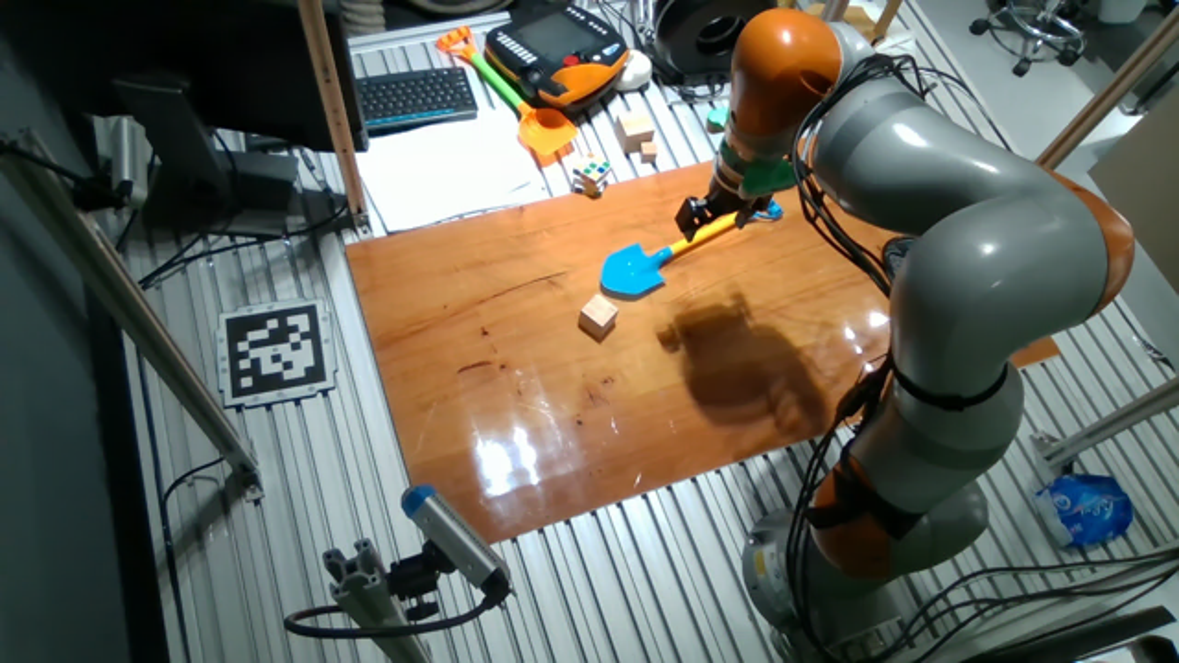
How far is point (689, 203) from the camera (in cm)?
123.8
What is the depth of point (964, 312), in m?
0.70
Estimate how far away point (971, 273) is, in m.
0.70
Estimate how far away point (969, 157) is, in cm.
80.0
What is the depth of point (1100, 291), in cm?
71.4
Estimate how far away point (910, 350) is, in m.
0.77
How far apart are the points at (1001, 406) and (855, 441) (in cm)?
18.4
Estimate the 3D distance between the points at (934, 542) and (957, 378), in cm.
28.4
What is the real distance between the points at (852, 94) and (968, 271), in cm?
27.0
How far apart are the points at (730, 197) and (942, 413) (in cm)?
49.5
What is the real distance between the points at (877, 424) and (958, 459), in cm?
9.3
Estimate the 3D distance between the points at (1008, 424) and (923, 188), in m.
0.24
